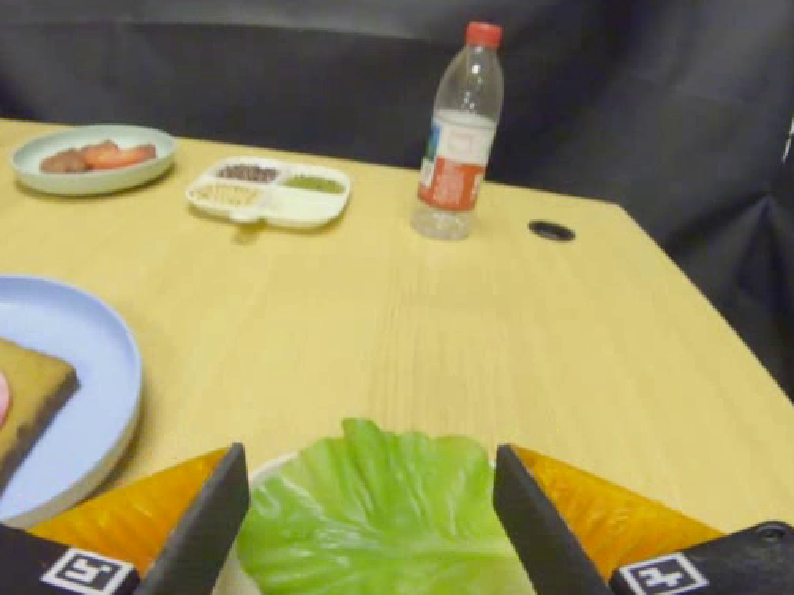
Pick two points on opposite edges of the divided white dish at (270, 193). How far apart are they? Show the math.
Physical span: about 17.0 cm
Opposite edges: (192, 186), (348, 199)
Span in pixels = sqrt((348 - 192)^2 + (199 - 186)^2) = 157 px
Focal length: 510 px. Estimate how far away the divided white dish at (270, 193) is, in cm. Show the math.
Depth = focal length * physical span / span in pixels = 510 * 17.0 / 157 = 55.2 cm
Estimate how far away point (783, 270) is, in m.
0.69
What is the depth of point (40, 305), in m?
0.26
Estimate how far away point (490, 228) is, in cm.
56.8
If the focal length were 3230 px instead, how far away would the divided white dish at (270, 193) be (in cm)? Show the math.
Depth = focal length * physical span / span in pixels = 3230 * 17.0 / 157 = 349.7 cm
